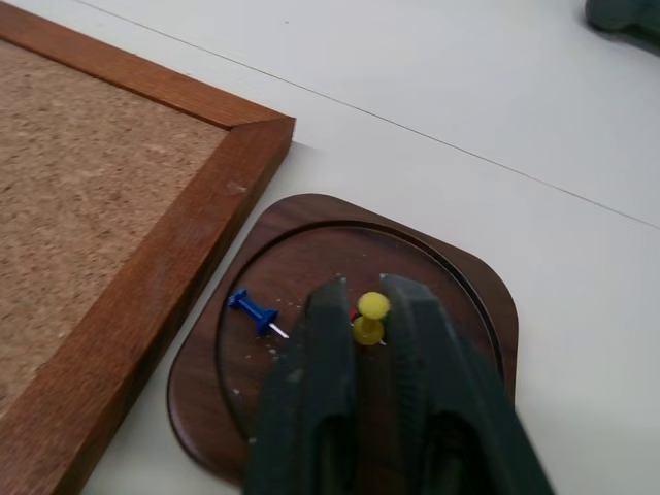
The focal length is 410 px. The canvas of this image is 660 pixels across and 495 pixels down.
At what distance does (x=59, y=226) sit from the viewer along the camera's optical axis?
0.113 metres

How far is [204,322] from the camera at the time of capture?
10.8 cm

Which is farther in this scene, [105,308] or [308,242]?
[308,242]

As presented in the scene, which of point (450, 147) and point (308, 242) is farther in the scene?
point (450, 147)

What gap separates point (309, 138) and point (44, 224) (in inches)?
4.14

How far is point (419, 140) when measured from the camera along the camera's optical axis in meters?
0.195

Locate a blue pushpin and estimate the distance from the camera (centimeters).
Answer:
(251, 309), 11.2 centimeters

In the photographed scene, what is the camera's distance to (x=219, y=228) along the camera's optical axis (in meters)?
0.121

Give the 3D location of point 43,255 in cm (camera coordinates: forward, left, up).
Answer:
(10.8, 7.5, -0.2)

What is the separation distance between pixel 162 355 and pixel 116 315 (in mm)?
16

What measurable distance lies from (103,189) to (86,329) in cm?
4.6

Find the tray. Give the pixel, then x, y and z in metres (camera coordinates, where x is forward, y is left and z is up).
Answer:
(455, 270), at (0.136, -0.044, -0.008)

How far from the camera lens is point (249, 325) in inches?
4.37

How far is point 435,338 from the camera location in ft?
0.236

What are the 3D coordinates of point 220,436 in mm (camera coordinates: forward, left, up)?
(94, 24, -44)

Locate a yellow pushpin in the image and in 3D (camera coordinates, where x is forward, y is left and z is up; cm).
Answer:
[369, 316], at (9.1, -1.0, -1.5)

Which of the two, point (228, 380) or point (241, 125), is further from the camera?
point (241, 125)

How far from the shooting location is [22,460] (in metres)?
0.081

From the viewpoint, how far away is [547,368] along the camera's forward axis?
136mm
